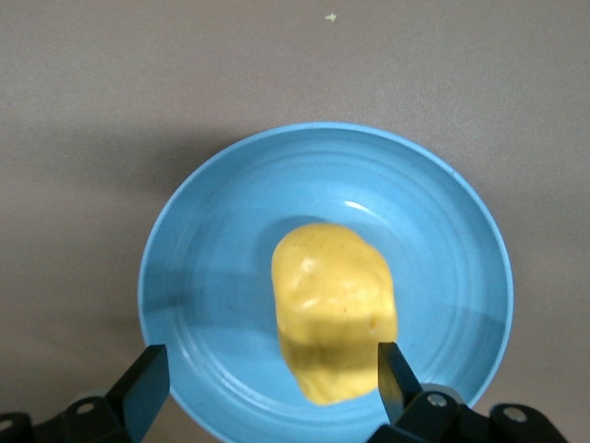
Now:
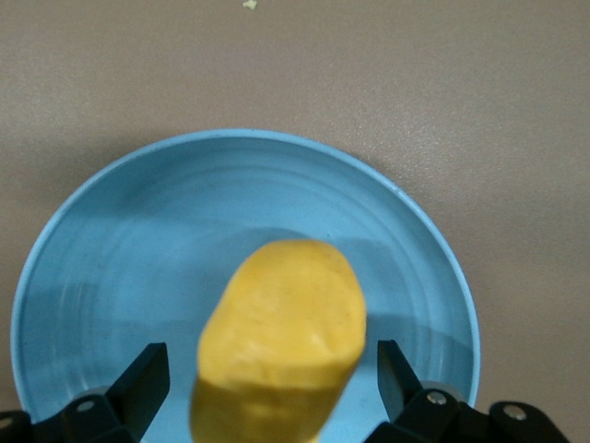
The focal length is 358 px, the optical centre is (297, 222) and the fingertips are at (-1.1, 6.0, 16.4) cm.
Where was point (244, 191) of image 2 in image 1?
[322, 172]
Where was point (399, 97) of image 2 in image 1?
[451, 95]
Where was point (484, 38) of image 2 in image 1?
[524, 46]
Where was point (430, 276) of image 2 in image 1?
[474, 248]
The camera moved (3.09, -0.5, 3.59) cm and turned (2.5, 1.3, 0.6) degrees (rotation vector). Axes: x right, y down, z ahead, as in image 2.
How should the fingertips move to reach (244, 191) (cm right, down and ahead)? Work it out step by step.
Same point in image 1: (322, 172)
Lens distortion: small
With the camera's turn undone = (322, 172) rotated by (-2.5, -1.3, -0.6) degrees = (313, 188)
Parallax in x = 313 - 244 = 69 px
Pixels from centre = 313 - 297 = 16 px
Depth = (focal length * move right - pixels from centre * move ahead) / parallax = (358 * 3.09 - 16 * 3.59) / 69 = (1106.22 - 57.44) / 69 = 1048.78 / 69 = 15.2 cm
Right of the camera = (x - centre x) * depth / focal length = (244 - 297) * 15.2 / 358 = -2.3 cm
Down from the camera = (y - centre y) * depth / focal length = (191 - 222) * 15.2 / 358 = -1.3 cm
From the fingertips = (right, down, depth) - fingertips = (-2.3, -1.3, 15.2) - (-1.1, 6.0, 16.4) = (-1.2, -7.3, -1.2) cm
Between the fingers? no
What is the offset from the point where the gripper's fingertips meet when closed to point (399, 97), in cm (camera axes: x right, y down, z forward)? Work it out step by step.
Same point in image 1: (451, 95)
Lens distortion: small
With the camera's turn undone = (451, 95) rotated by (-2.5, -1.3, -0.6) degrees = (438, 112)
Parallax in x = 438 - 399 = 39 px
Pixels from centre = 438 - 297 = 141 px
Depth = (focal length * move right - pixels from centre * move ahead) / parallax = (358 * 3.09 - 141 * 3.59) / 39 = (1106.22 - 506.19) / 39 = 600.03 / 39 = 15.4 cm
Right of the camera = (x - centre x) * depth / focal length = (399 - 297) * 15.4 / 358 = 4.4 cm
Down from the camera = (y - centre y) * depth / focal length = (97 - 222) * 15.4 / 358 = -5.4 cm
From the fingertips = (right, down, depth) - fingertips = (4.4, -5.4, 15.4) - (-1.1, 6.0, 16.4) = (5.5, -11.4, -1.0) cm
Between the fingers? no
